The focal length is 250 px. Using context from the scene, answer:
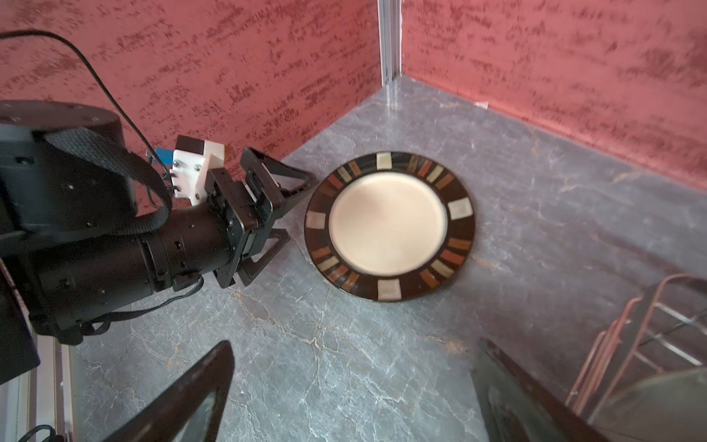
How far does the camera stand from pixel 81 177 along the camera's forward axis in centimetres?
13.0

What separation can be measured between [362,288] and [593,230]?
28.9 centimetres

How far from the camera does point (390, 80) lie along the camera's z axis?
1.948 feet

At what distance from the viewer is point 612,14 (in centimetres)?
29.6

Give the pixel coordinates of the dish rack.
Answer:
(650, 325)

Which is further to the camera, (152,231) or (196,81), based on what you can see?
(196,81)

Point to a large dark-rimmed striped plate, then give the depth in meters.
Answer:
(389, 226), 0.336 meters

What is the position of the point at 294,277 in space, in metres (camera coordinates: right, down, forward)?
(-0.073, 0.078, 0.332)

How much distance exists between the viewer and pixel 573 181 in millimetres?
344

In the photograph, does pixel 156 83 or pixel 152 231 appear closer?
pixel 152 231

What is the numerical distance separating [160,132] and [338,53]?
345mm

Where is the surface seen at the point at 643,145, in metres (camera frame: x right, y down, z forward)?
(0.409, -0.090, 0.345)

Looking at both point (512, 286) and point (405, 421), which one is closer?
point (405, 421)

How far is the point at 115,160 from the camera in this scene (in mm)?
137

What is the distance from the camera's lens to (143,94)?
33.6cm

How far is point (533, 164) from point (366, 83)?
388 millimetres

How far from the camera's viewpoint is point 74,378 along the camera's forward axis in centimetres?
30.8

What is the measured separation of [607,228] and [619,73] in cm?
19.2

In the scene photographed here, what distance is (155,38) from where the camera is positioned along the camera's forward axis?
31.6 cm
